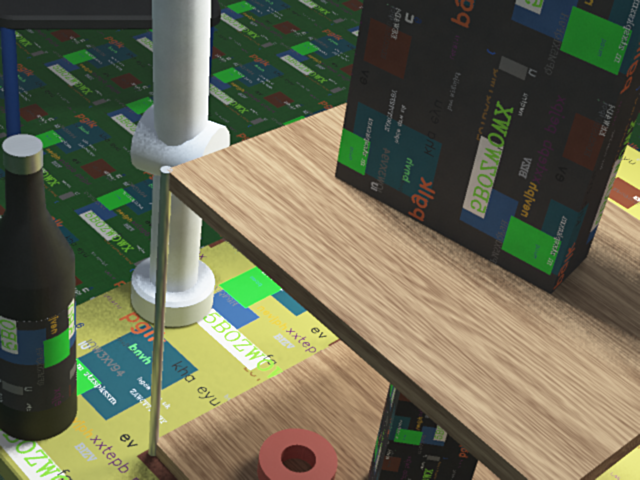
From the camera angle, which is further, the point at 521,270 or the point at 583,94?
the point at 521,270

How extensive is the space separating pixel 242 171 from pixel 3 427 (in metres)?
0.368

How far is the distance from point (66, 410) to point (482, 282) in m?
0.442

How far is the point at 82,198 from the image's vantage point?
2406 mm

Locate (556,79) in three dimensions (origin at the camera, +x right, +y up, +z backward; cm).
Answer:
(14.6, 9.9, -68.4)

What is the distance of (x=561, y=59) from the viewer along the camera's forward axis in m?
0.675

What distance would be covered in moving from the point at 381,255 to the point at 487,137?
11.1 cm

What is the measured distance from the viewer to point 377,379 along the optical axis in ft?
3.623

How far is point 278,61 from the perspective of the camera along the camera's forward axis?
117.03 inches

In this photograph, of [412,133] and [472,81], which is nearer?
[472,81]

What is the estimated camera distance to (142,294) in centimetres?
113.4

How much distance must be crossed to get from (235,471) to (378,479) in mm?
148

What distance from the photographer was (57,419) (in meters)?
1.007

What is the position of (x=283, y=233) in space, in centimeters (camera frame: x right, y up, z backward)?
(-2.6, 0.5, -77.8)

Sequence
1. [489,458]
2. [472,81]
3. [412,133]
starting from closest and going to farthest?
1. [489,458]
2. [472,81]
3. [412,133]

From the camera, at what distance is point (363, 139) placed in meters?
0.804

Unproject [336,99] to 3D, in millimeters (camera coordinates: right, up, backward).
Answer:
(43, 363, -2858)

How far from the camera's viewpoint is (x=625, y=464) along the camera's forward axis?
1.080 meters

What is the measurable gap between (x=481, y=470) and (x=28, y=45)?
7.150ft

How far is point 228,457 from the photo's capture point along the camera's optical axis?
100.4 cm

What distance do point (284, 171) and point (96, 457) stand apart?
0.349m

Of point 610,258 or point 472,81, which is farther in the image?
point 610,258

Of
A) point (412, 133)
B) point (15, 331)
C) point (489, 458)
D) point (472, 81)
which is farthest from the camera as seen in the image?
point (15, 331)
